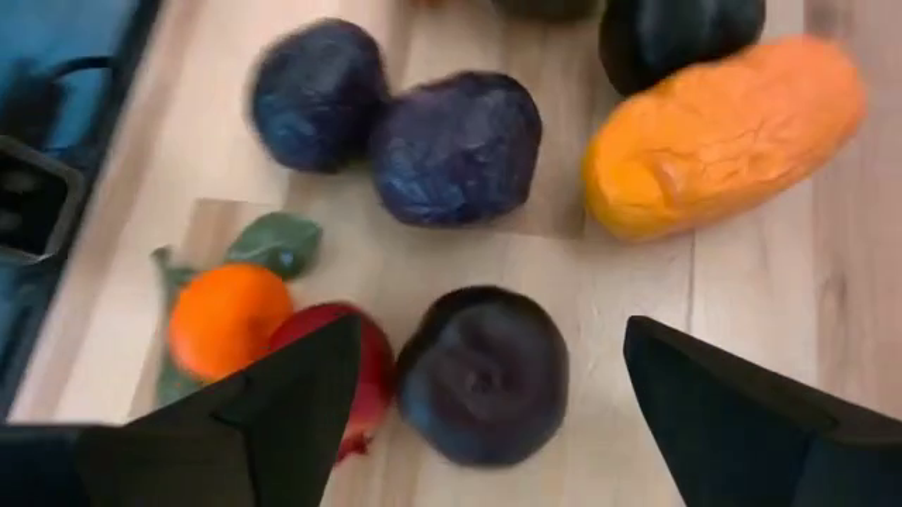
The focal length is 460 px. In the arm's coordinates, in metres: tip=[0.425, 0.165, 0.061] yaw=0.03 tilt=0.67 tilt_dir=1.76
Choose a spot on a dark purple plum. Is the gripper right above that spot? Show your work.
Dark purple plum: pixel (484, 373)
Going straight down, the gripper lands at: (498, 343)
Error right in the image ≈ -0.004 m
Error up in the image ≈ -0.008 m
Image right, in the arm's axes = (cos(yaw), sin(yaw)) = (cos(0.03), sin(0.03)) = (1.000, 0.030)
Image up, in the arm's axes = (-sin(yaw), cos(yaw)) = (-0.030, 1.000)
Move = error right × image right + error up × image up = -0.004 × (1.000, 0.030) + (-0.008) × (-0.030, 1.000) = (-0.004, -0.008) m
New position = tip + move = (0.425, 0.165) + (-0.004, -0.008) = (0.421, 0.157) m
Distance to move = √((-0.004)² + (-0.008)²) = 0.009 m
Lined up (within 0.02 m)? 0.009 < 0.02, so yes
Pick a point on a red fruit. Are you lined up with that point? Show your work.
Red fruit: pixel (374, 372)
Going straight down, the gripper lands at: (498, 343)
Error right in the image ≈ -0.040 m
Error up in the image ≈ -0.007 m
Image right, in the arm's axes = (cos(yaw), sin(yaw)) = (cos(0.03), sin(0.03)) = (1.000, 0.030)
Image up, in the arm's axes = (-sin(yaw), cos(yaw)) = (-0.030, 1.000)
Move = error right × image right + error up × image up = -0.040 × (1.000, 0.030) + (-0.007) × (-0.030, 1.000) = (-0.040, -0.008) m
New position = tip + move = (0.425, 0.165) + (-0.040, -0.008) = (0.385, 0.157) m
Distance to move = √((-0.040)² + (-0.008)²) = 0.041 m
Lined up (within 0.02 m)? 0.041 ≥ 0.02, so no
